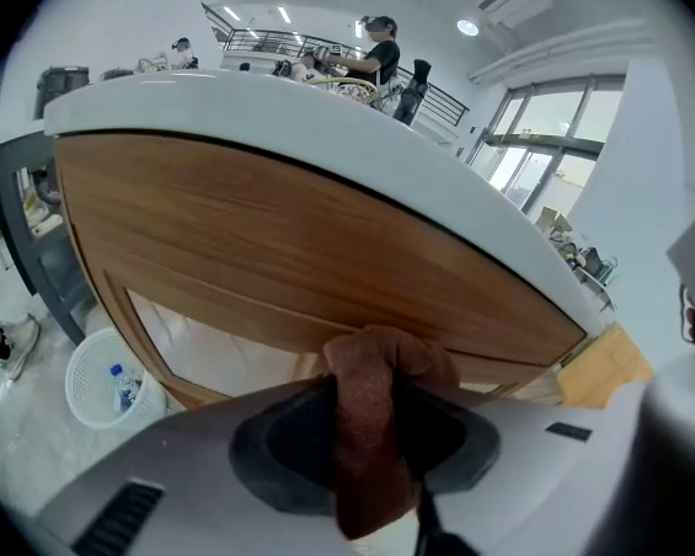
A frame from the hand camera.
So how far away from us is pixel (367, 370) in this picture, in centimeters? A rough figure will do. 9
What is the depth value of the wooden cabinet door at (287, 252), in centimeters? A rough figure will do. 8
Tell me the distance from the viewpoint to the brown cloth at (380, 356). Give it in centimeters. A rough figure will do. 9
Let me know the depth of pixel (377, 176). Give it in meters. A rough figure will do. 0.06
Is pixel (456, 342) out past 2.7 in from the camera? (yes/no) Yes.
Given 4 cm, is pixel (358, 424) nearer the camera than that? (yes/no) No.
